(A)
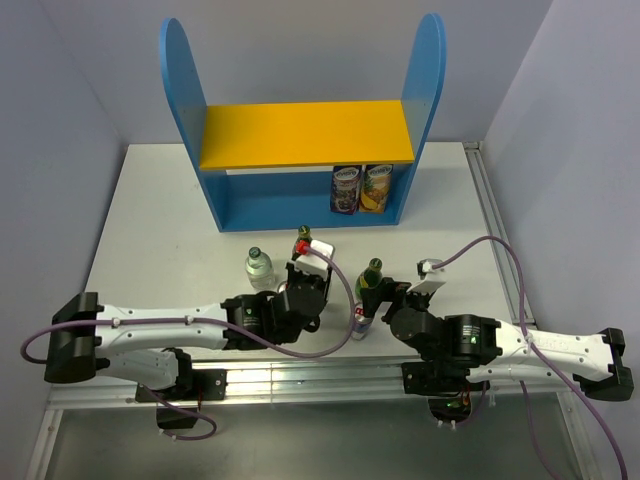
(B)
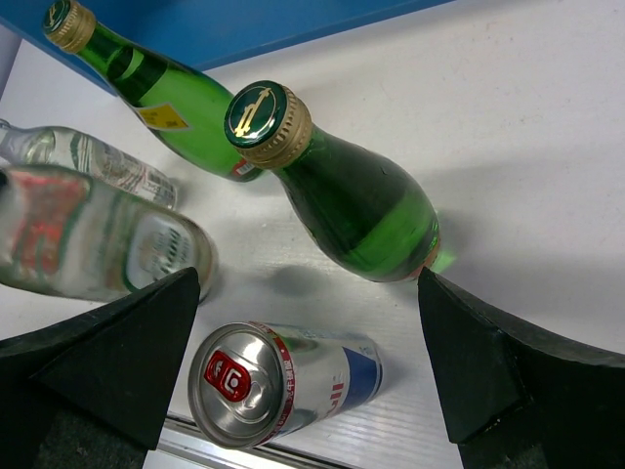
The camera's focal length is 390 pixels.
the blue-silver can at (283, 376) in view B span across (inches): 2.0
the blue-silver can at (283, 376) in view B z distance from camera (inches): 6.2
